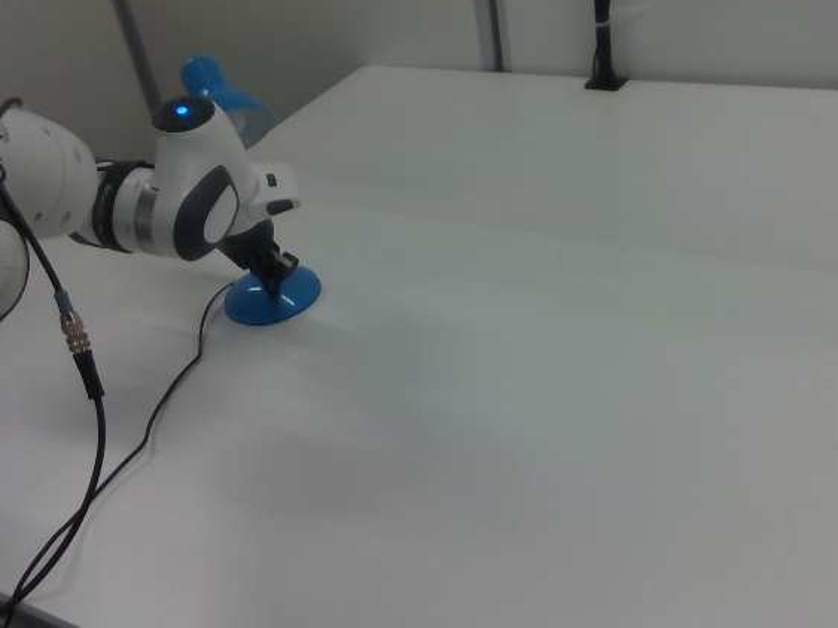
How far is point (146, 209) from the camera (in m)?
0.976
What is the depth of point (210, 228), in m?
1.001
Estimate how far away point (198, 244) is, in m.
0.996
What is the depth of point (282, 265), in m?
1.210
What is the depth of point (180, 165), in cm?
98.3
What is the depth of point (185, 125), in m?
0.986
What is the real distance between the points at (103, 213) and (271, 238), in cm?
24.2
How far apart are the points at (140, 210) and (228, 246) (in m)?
0.189
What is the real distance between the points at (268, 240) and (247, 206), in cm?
8.7
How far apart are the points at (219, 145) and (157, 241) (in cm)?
12.8
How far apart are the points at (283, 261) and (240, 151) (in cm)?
19.5
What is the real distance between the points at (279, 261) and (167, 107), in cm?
27.0
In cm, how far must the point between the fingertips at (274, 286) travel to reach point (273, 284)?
2.3
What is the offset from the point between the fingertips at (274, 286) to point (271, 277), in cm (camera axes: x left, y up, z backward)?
-0.6, 1.3, 4.4
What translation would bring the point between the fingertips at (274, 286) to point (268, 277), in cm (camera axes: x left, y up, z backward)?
-0.3, 1.3, 5.1
